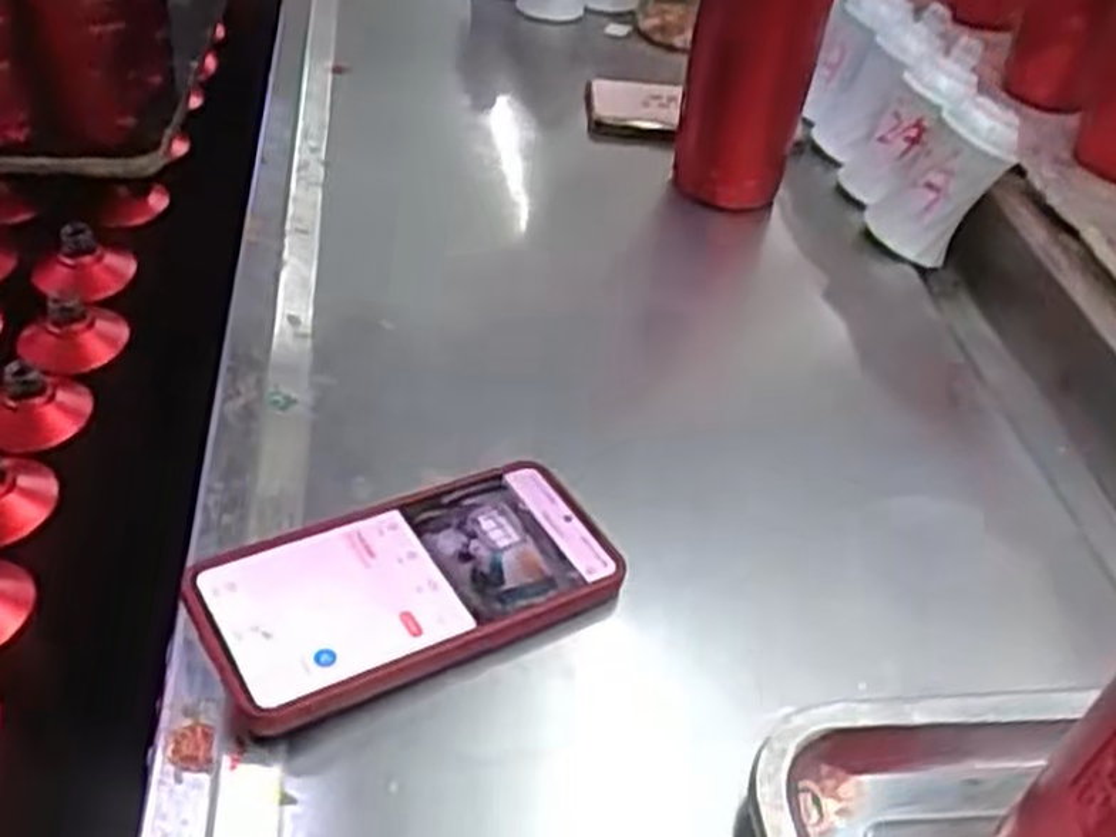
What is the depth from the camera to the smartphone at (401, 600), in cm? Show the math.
Edge pixels: (212, 665), (591, 515)
Physical size across the line of sight ≈ 16.5 cm
Apparent size = √((591 - 212)² + (665 - 515)²) = 408 px
Focal length ≈ 1130 px
Depth = focal length × physical size / apparent size = 1130 × 16.5 / 408 = 45.7 cm
